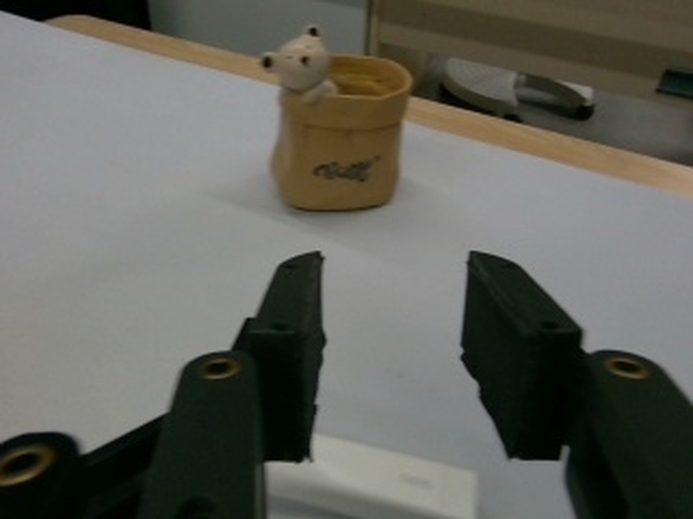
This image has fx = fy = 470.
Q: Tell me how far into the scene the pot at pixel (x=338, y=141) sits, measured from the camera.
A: 26.2 cm
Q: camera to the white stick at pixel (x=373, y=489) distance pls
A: 15.7 cm
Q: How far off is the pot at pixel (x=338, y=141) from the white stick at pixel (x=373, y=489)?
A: 17.8 cm
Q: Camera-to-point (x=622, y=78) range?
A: 119.8 cm
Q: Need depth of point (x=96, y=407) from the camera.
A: 19.4 cm
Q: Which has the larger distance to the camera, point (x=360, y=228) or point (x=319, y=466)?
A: point (x=360, y=228)
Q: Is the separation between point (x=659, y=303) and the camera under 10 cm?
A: nope
